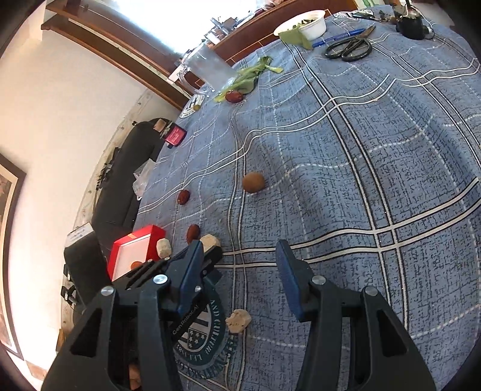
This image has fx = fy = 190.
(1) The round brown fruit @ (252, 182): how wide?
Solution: 2.5 cm.
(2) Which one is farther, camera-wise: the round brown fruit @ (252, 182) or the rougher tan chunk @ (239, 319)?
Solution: The round brown fruit.
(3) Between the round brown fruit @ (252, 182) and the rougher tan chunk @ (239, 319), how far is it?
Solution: 14.2 cm.
